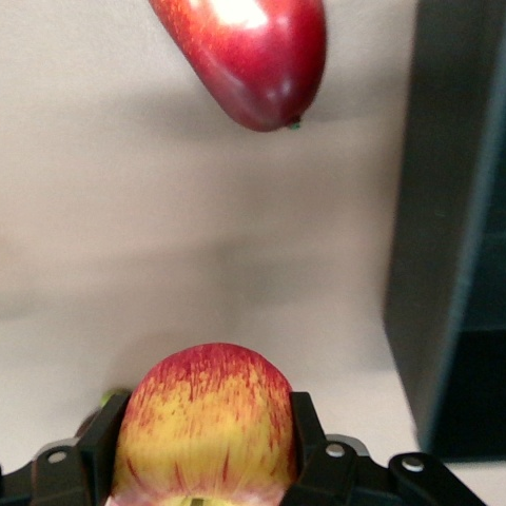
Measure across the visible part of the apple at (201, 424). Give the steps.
Actual span ≈ 5.5 cm
Opposite edges: (121, 424), (292, 424)
Apparent span = 292 − 121 = 171 px
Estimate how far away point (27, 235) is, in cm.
26.5
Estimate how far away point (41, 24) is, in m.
0.208
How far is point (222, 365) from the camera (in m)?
0.146
